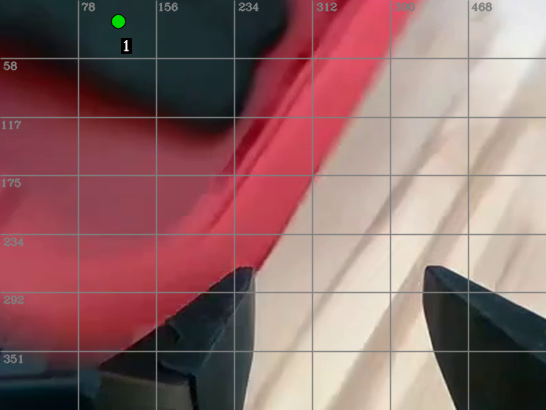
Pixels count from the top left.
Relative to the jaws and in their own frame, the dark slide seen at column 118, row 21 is 125 millimetres left, 68 millimetres up and 203 millimetres forward.
